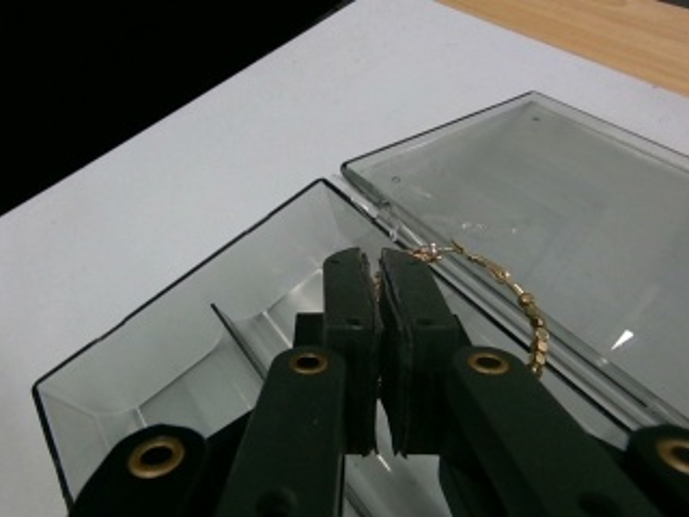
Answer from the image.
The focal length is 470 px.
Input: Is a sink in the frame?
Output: no
Input: The surface at <141, 154> nearer to the lens than the open lid at <608, 238>? It may not be in the frame, in which case answer "n/a".
Output: no
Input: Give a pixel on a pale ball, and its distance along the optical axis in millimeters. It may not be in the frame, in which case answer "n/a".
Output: n/a
